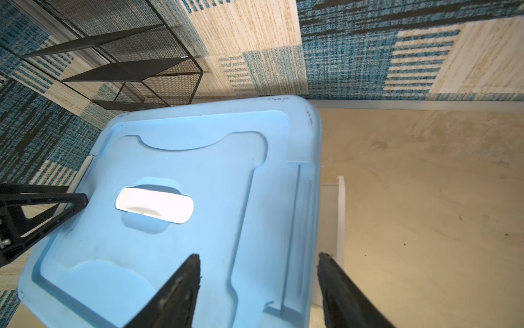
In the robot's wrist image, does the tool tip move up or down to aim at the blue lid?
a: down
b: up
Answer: b
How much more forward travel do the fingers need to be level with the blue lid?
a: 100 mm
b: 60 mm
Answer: a
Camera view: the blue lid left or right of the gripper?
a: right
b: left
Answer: b
